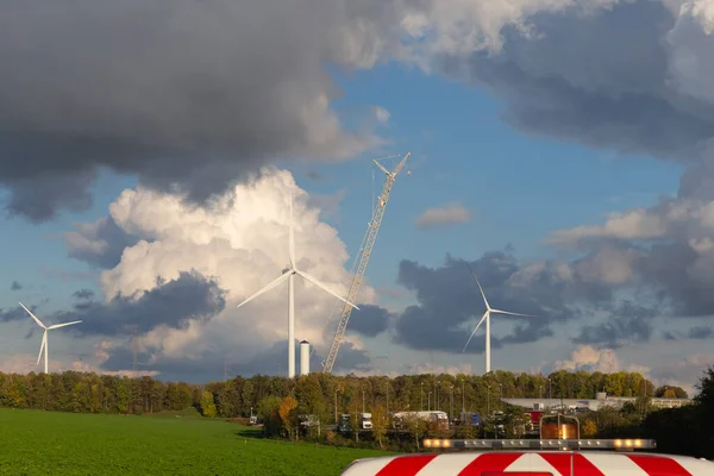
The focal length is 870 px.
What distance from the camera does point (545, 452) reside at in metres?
8.55

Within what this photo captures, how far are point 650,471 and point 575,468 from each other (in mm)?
709

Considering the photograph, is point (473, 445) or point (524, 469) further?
point (473, 445)

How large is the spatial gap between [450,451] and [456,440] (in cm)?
70

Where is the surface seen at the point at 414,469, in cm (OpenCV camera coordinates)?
(57, 229, 859)

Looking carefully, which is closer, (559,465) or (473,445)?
(559,465)

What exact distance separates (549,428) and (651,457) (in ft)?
4.91

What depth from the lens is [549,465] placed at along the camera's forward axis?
8305 millimetres

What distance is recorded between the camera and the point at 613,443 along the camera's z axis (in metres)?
9.43

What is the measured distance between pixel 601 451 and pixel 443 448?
76.1 inches

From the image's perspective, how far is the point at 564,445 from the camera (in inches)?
364

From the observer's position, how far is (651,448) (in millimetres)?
10008

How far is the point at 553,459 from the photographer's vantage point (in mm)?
8367

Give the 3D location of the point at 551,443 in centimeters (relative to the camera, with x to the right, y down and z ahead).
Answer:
(207, 219, 927)

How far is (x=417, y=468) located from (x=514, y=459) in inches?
37.7

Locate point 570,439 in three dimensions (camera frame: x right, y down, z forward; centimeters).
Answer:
(231, 218, 939)

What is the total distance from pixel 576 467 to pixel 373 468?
2.00 metres

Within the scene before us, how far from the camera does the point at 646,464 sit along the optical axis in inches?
326

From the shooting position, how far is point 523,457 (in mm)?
8445

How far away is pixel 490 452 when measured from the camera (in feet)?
28.3
